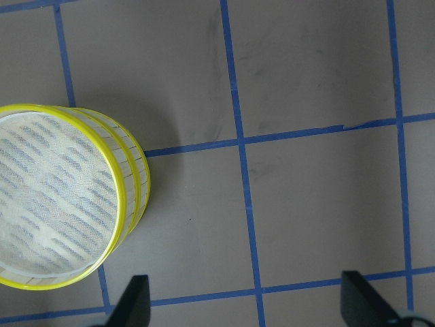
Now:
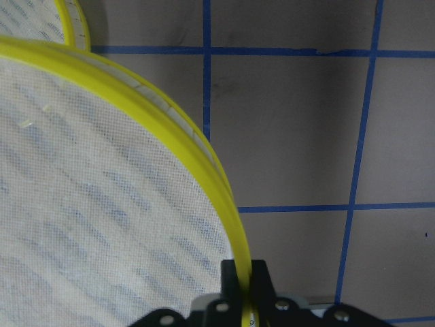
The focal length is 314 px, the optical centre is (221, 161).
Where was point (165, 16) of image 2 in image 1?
[201, 118]
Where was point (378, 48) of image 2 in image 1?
[404, 115]
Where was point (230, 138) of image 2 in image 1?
[273, 217]
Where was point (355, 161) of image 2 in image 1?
[403, 225]
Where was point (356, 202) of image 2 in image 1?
[413, 267]
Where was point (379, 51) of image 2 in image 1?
[405, 117]
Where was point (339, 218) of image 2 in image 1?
[398, 285]
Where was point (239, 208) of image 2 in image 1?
[291, 285]
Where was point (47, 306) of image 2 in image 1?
out of view
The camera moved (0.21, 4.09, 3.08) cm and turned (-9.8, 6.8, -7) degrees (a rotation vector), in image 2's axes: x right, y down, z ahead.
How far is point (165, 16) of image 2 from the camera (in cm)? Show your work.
In image 1: (201, 118)
Lens distortion: small
With the camera's turn undone = (201, 118) rotated by (9.8, -6.8, 7) degrees = (171, 56)
Disparity in y = 56 - 16 = 40 px
Pixels from centre = 56 - 161 = -105 px
Depth = (focal length * move down - pixels from centre * move ahead) / disparity = (314 * 4.09 - (-105) * 3.08) / 40 = (1284.26 - (-323.4)) / 40 = 1607.66 / 40 = 40.2 cm
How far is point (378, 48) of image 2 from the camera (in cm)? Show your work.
In image 1: (404, 115)
Lens distortion: small
With the camera's turn undone = (404, 115) rotated by (9.8, -6.8, 7) degrees = (369, 83)
Disparity in y = 83 - 48 = 35 px
Pixels from centre = 83 - 161 = -78 px
Depth = (focal length * move down - pixels from centre * move ahead) / disparity = (314 * 4.09 - (-78) * 3.08) / 35 = (1284.26 - (-240.24)) / 35 = 1524.5 / 35 = 43.6 cm
